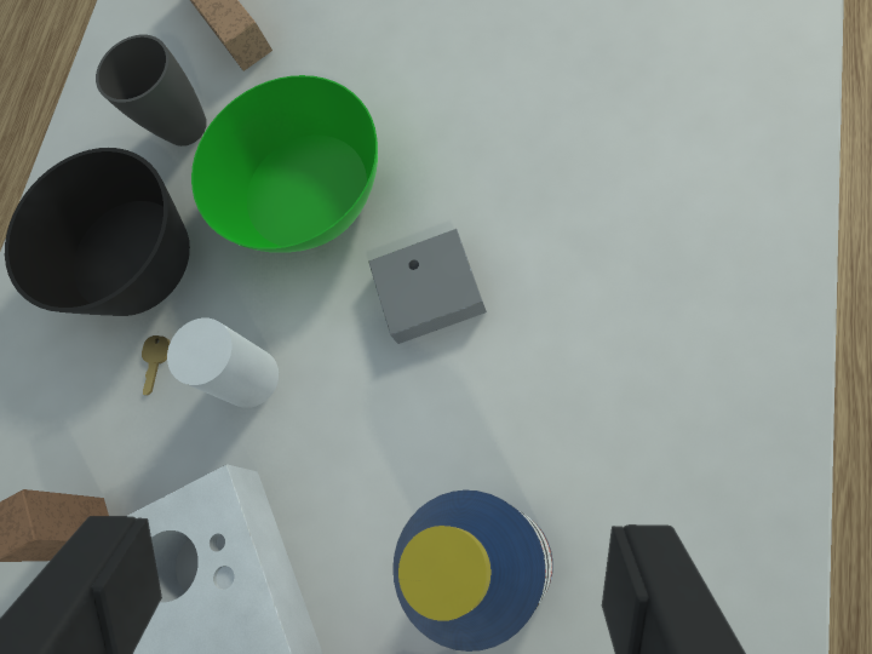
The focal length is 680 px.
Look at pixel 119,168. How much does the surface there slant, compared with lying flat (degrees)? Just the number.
74
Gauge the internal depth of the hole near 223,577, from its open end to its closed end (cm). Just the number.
0.4
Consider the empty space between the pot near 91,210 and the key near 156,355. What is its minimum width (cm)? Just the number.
2.1
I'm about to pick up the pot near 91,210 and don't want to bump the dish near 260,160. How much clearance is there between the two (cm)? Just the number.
1.6
